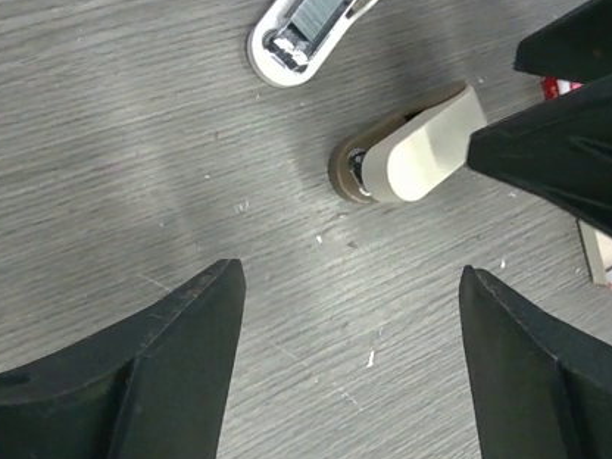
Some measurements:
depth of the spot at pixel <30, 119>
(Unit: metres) 0.193 metres.
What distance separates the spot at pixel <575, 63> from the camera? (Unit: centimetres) Roughly 21.4 centimetres.
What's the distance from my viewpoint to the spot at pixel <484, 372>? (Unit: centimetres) Its depth is about 10.4 centimetres.
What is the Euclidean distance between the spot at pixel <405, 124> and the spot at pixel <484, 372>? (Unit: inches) That's roughly 5.5 inches.
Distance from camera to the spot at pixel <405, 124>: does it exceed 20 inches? no
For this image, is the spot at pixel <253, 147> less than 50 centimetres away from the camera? yes
